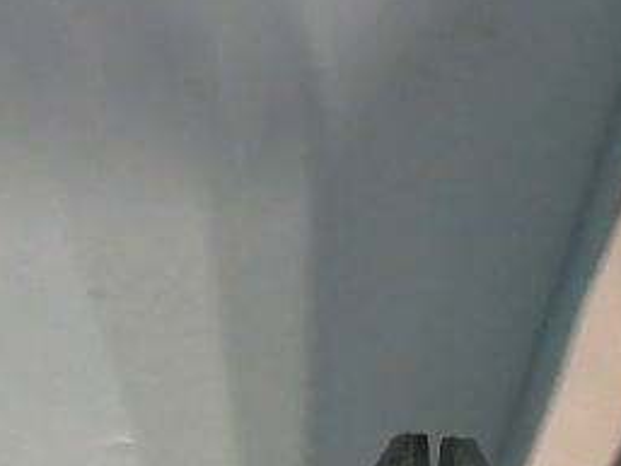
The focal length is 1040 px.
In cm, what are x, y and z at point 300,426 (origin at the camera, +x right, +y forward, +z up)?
(-0.1, 18.1, -3.4)

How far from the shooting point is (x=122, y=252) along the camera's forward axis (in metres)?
0.160

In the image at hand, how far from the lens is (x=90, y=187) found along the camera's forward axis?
15.6 cm

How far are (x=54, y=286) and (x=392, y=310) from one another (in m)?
0.058

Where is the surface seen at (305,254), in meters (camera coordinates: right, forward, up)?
(0.000, 0.173, -0.004)

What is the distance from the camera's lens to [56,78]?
149mm

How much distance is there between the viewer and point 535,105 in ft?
0.600

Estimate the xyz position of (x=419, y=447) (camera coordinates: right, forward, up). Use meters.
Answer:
(0.015, 0.142, -0.030)

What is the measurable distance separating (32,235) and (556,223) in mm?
93

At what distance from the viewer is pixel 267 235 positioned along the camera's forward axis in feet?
0.554

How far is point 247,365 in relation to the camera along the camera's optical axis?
17.4 cm

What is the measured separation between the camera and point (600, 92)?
0.188 meters

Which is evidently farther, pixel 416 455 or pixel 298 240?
pixel 298 240

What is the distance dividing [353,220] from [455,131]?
0.023 meters

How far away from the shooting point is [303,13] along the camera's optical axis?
0.528ft

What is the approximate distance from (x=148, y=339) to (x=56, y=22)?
0.160 feet

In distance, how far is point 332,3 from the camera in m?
0.162

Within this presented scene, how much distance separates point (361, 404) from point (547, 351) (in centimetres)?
4.1
